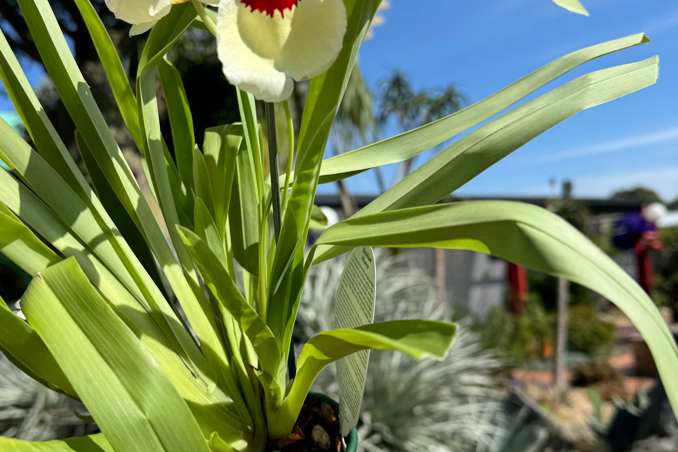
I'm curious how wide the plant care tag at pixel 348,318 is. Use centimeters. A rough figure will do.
~2 centimeters.
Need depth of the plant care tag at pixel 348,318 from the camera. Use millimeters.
~384 millimeters.
